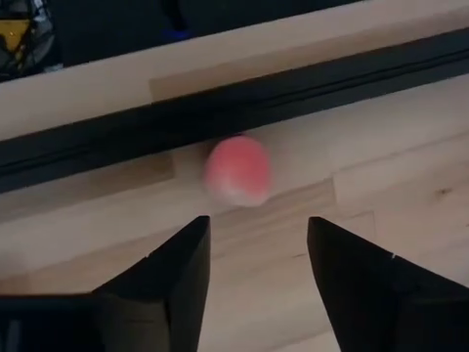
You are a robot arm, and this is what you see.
What's the grasp width for the small pink ball, in centimeters?
2.7 cm
For the log: distance between the black rail near (230, 108) and the small pink ball near (237, 168), in centimeters?
2.7 cm
